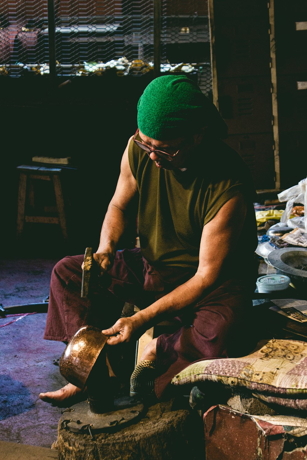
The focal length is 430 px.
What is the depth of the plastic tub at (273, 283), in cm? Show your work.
Edge pixels: (256, 286), (290, 279)
Real size ≈ 23.6 cm
Size in the image = √((290 - 256)² + (286 - 279)²) = 35 px
Distance from the camera = focal length · real size / size in the image = 430 · 23.6 / 35 = 289.9 cm
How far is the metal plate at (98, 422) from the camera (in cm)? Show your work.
Edge pixels: (61, 422), (144, 412)
Real size ≈ 39.9 cm
Size in the image = √((144 - 61)² + (422 - 412)²) = 84 px
Distance from the camera = focal length · real size / size in the image = 430 · 39.9 / 84 = 204.2 cm
